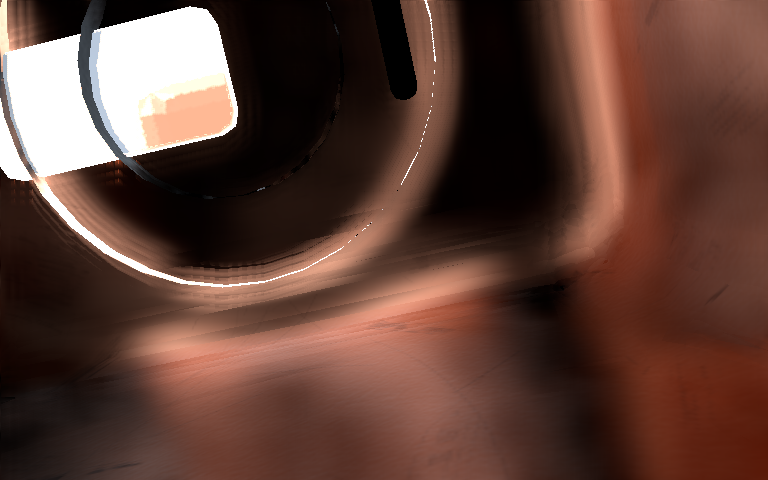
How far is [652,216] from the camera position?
0.048 meters

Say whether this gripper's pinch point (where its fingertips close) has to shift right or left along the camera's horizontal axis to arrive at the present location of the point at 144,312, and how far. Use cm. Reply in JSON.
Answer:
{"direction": "left", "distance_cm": 1.9}

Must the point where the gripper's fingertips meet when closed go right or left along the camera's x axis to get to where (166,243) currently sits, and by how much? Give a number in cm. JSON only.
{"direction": "left", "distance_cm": 1.7}

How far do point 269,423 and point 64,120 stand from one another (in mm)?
41

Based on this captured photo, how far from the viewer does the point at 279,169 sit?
0.062 meters

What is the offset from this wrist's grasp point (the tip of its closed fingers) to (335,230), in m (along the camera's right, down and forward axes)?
(-0.001, 0.000, -0.097)

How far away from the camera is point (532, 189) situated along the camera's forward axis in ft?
0.198

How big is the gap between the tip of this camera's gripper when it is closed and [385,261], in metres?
0.099

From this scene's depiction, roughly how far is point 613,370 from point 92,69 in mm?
53

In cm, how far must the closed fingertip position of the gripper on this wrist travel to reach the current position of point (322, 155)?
9.8

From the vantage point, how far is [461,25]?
0.059 meters

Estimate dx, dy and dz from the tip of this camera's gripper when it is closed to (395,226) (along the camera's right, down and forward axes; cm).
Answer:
(0.5, -0.1, -9.8)

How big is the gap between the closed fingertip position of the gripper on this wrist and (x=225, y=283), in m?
0.098

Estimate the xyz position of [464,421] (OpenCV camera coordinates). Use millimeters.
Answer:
(4, 8, 30)

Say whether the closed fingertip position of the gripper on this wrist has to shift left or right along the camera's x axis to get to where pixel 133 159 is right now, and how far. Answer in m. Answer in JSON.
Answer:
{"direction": "left", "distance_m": 0.020}

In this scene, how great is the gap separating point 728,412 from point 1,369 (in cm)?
6.2

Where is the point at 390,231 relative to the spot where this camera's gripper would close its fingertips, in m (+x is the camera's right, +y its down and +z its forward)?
(0.005, 0.000, -0.098)
